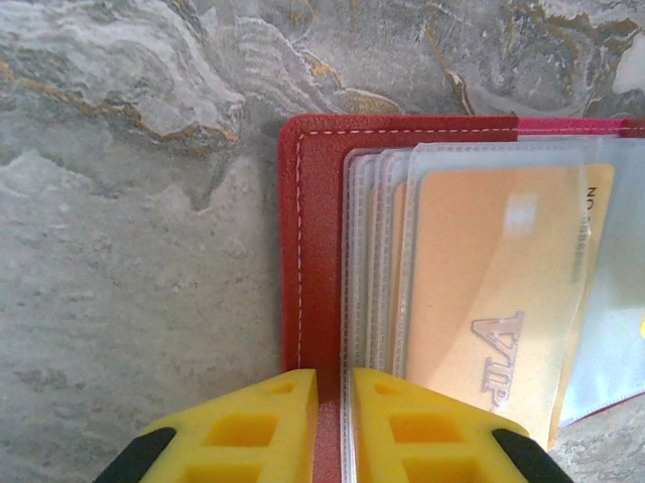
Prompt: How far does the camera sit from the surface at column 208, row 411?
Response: It's 7 cm away.

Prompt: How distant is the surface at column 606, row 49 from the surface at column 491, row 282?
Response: It's about 8 cm.

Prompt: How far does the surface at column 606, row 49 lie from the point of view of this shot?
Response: 11 cm from the camera.

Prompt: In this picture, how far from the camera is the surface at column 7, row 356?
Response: Roughly 7 cm from the viewpoint.

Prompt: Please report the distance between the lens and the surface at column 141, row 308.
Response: The depth is 8 cm.

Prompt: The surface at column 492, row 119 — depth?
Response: Close to 9 cm.

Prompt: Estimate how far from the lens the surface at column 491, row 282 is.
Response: It's 9 cm away.

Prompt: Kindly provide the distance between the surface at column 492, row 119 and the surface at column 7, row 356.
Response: Close to 11 cm.

